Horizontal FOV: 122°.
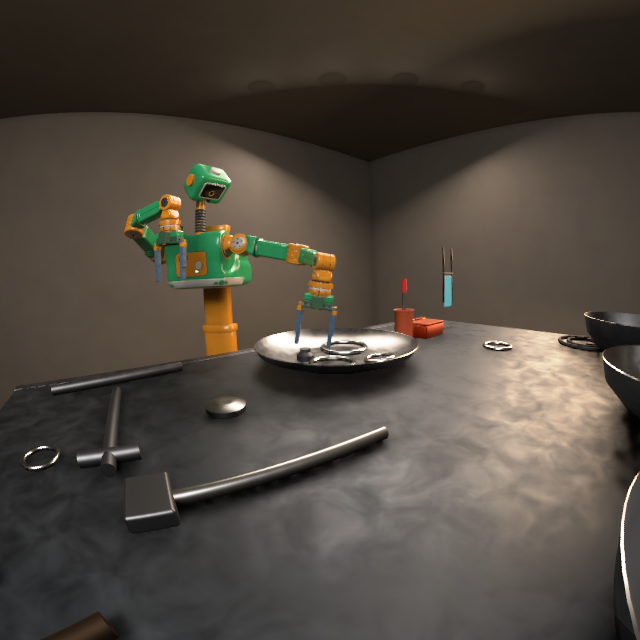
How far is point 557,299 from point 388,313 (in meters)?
2.01

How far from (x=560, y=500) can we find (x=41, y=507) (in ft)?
2.03

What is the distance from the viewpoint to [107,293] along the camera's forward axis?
1.93 metres

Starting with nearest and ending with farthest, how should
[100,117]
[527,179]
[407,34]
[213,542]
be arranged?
[213,542], [407,34], [100,117], [527,179]

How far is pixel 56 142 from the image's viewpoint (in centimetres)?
142.8

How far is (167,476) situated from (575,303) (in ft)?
9.56

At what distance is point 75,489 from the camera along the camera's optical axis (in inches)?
10.08

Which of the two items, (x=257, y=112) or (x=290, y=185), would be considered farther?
(x=290, y=185)

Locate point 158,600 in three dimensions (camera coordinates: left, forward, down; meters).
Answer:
(0.133, 0.145, 0.232)

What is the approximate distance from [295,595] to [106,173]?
270.1 cm

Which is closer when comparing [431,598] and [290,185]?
[431,598]

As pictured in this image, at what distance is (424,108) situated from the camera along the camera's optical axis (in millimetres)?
2097

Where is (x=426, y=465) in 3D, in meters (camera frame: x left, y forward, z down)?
(-0.142, 0.353, 0.194)

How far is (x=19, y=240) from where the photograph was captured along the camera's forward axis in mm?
1394

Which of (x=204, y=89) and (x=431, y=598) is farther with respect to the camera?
(x=204, y=89)

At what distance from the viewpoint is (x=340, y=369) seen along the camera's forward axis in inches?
25.78

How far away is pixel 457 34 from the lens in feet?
3.58

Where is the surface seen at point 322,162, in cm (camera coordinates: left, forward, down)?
(-2.8, 310.1, -178.5)

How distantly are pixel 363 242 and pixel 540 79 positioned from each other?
106.52 inches

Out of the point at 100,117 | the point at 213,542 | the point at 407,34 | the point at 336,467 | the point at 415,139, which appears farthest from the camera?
the point at 415,139

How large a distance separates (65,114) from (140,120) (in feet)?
2.30

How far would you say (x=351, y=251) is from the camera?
3503mm

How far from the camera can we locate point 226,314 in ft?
4.04
